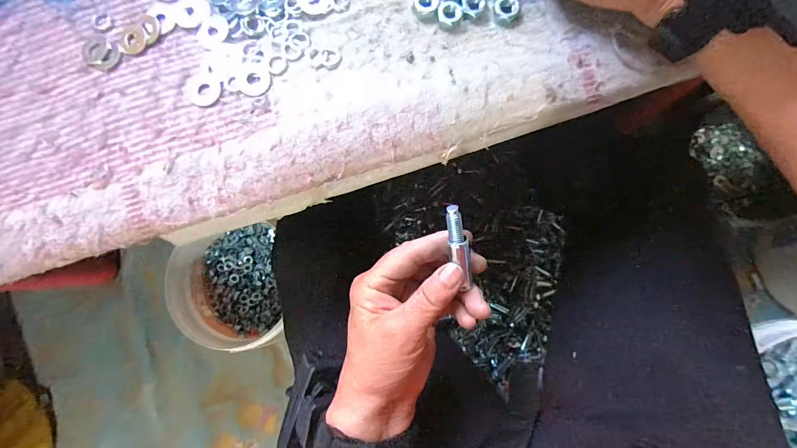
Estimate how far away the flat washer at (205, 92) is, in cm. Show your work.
Edges: (185, 91), (221, 91)
Real size ~ 2.4 cm
Apparent size = 221 - 185 = 36 px
Focal length ~ 360 px
Distance from the camera = focal length * real size / apparent size = 360 * 2.4 / 36 = 24.0 cm
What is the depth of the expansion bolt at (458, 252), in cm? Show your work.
Edges: (452, 204), (466, 290)
Real size ~ 5.5 cm
Apparent size = sqrt((466 - 452)**2 + (290 - 204)**2) = 87 px
Distance from the camera = focal length * real size / apparent size = 360 * 5.5 / 87 = 22.8 cm
